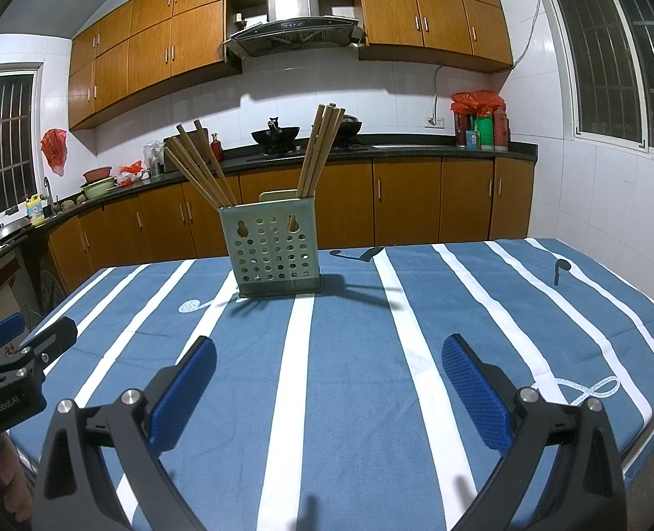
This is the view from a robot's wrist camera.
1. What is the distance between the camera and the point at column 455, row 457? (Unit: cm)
approximately 16.4 cm
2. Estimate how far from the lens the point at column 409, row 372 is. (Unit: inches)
approximately 10.2 in
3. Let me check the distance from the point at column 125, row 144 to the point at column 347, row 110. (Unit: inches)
approximately 79.4 in
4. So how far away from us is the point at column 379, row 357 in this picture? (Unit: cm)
approximately 28.4 cm
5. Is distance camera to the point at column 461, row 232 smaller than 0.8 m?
no
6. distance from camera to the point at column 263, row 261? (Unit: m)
approximately 0.394 m
